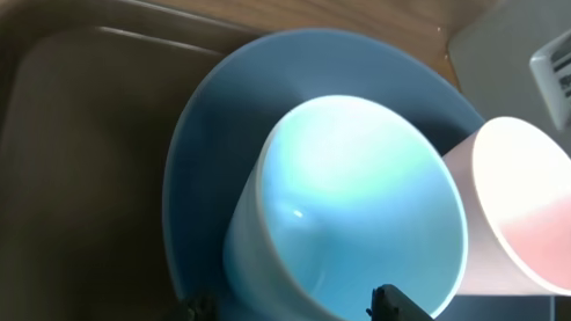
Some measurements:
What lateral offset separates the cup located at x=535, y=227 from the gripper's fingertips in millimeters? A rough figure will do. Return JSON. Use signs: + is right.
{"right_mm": 114}
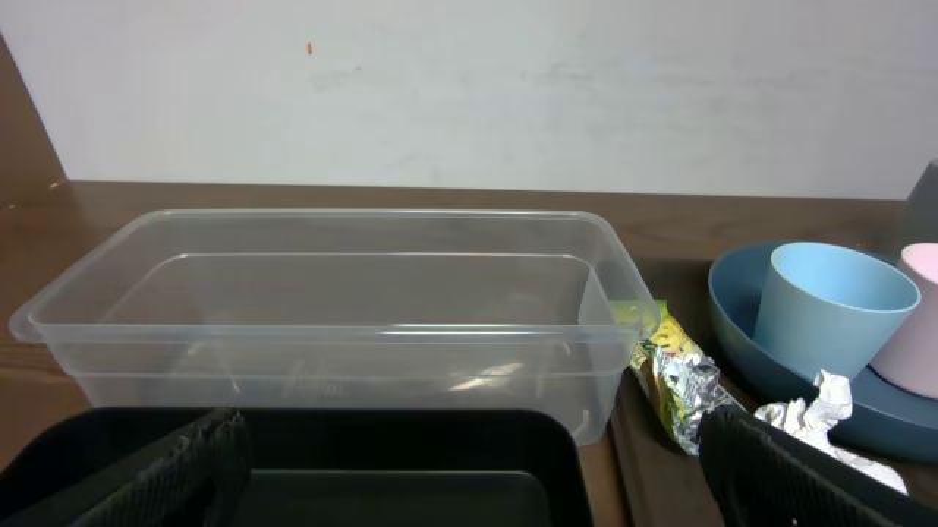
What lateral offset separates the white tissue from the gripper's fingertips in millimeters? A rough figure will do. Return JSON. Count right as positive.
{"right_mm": 168}
